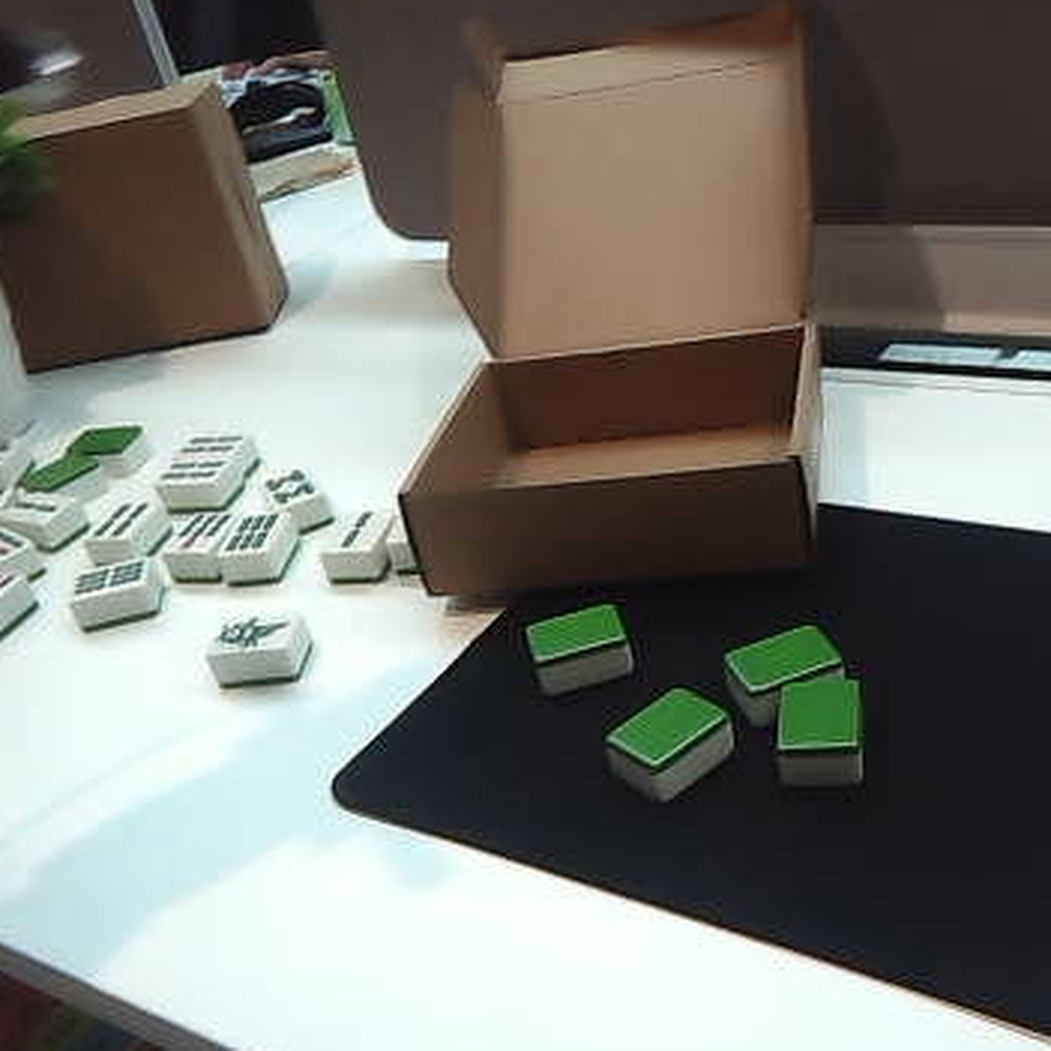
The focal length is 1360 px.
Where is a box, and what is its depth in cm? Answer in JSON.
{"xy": [145, 253], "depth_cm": 105.8}
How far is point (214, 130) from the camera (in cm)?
102.7
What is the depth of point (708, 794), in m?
0.559
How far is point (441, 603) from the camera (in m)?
0.719
